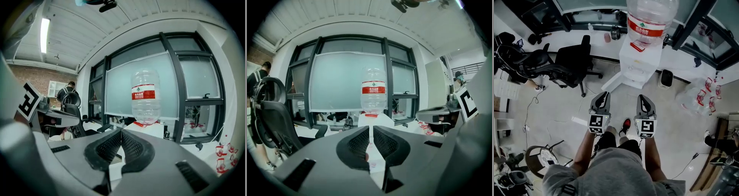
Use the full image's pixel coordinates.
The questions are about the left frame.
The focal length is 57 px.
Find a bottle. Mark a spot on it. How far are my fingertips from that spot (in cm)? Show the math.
Where the fingertips would meet: at (119, 126), depth ~ 10.7 cm
Bottle: at (144, 100), depth ~ 35.9 cm
Ahead = object depth - fingertip depth = 35.9 - 10.7 = 25.2 cm
Right of the fingertips ~ 15.1 cm
Down from the fingertips ~ -4.9 cm
Total distance = sqrt(ahead**2 + right**2 + down**2) = sqrt(25.2**2 + 15.1**2 + (-4.9)**2) = 29.8 cm
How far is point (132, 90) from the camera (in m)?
0.449
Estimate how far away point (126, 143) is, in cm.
8.4
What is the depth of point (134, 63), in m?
1.100
